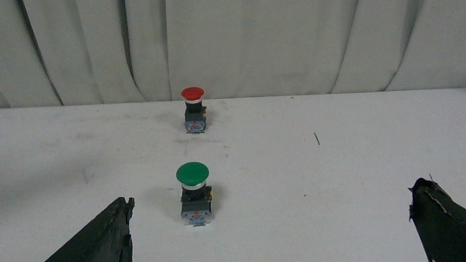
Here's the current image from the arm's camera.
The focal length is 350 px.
[request] Gripper needs to go left or right to reach the green button near (193, 173)?
[reply] left
[request] How far in front of the end effector tip, along its axis, is the green button near (193, 173)?
[reply] 0.249 m
